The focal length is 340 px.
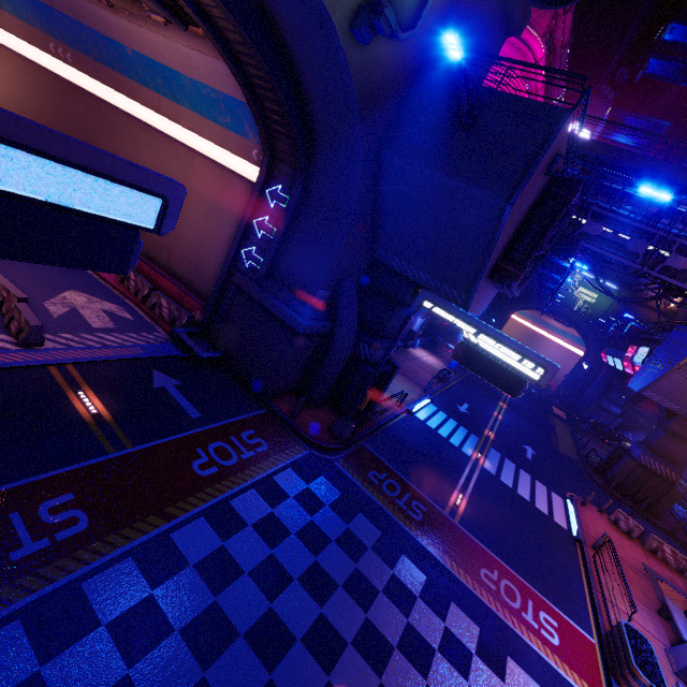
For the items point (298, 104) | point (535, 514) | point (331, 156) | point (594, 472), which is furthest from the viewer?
point (594, 472)

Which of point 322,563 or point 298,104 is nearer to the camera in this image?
point 322,563

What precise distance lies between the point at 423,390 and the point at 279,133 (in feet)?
64.1

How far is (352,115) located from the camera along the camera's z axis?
10602 millimetres

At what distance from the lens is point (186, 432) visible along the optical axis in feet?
37.0

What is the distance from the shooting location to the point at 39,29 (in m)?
17.7

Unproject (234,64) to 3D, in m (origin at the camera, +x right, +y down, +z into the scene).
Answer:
(-3.62, -9.26, 11.42)

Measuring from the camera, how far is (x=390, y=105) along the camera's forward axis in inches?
443

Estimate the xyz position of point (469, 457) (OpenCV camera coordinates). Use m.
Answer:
(7.37, 6.68, 20.08)

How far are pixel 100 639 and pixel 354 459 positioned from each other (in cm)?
964

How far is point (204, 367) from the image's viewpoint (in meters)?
15.1

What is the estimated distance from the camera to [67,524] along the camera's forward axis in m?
7.35

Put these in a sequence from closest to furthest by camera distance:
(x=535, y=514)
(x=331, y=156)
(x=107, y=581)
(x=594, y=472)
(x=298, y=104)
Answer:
1. (x=107, y=581)
2. (x=298, y=104)
3. (x=331, y=156)
4. (x=535, y=514)
5. (x=594, y=472)

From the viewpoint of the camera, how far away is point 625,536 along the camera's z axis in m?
20.4

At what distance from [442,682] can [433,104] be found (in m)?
16.1

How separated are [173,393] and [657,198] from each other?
92.3 ft

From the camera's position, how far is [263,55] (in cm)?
988

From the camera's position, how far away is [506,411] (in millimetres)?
33469

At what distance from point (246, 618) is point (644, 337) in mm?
43624

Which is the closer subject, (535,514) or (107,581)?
(107,581)

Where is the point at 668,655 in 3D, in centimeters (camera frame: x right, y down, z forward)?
(1194, 1147, 1263)

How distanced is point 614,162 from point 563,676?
25.2 m

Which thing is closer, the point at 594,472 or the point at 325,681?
the point at 325,681
